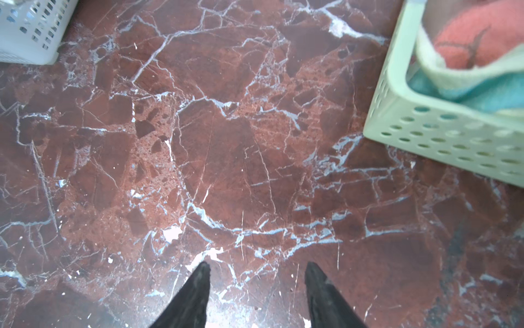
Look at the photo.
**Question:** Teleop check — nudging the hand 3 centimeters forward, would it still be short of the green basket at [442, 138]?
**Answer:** Yes.

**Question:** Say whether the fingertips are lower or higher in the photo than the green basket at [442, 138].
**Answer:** Lower.

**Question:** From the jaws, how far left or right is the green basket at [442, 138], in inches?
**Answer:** 5.5 inches right.

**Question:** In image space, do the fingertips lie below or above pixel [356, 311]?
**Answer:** Above.

